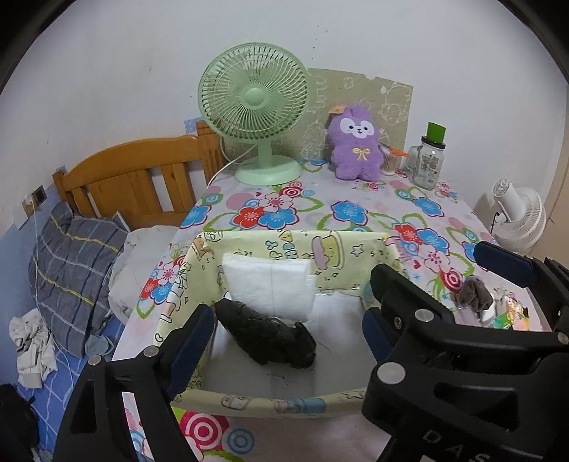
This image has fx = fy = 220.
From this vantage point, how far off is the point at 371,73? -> 427 mm
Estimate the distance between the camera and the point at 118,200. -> 683 mm
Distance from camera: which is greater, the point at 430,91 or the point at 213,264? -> The point at 430,91
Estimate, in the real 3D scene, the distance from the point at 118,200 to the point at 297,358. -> 906 mm
